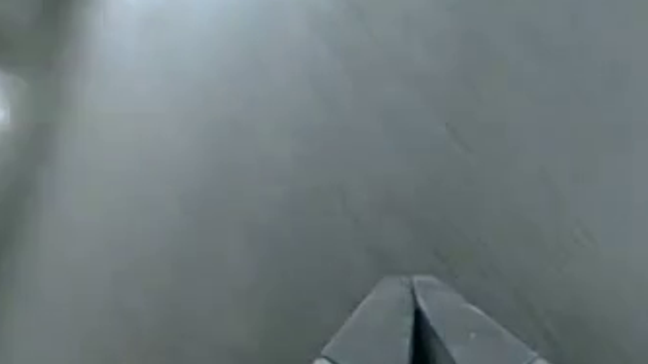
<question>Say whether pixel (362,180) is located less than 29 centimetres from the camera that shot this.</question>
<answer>yes</answer>
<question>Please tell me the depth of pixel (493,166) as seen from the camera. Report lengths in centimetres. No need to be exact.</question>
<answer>Measured from the camera, pixel (493,166) is 12 centimetres away.</answer>
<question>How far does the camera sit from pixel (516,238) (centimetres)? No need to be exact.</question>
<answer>Seen from the camera, pixel (516,238) lies at a depth of 12 centimetres.</answer>
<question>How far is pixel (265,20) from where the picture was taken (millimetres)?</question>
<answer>The distance from the camera to pixel (265,20) is 141 millimetres.</answer>
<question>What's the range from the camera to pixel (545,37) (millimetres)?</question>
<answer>In this image, the depth of pixel (545,37) is roughly 127 millimetres.</answer>
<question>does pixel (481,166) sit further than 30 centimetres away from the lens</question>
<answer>no</answer>
